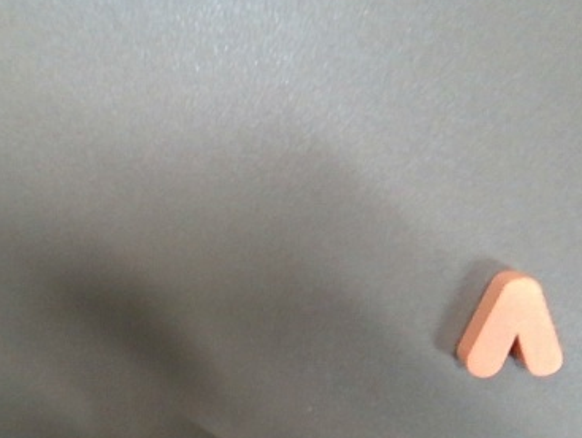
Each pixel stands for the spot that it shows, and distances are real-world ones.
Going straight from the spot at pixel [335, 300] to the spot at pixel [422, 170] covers 3.6cm.
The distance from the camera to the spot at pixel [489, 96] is 14.3cm.
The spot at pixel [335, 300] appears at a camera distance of 14.6cm.
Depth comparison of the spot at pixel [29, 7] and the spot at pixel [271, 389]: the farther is the spot at pixel [271, 389].
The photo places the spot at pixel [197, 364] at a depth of 14.4cm.
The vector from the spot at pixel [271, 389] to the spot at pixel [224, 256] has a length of 3.5cm.
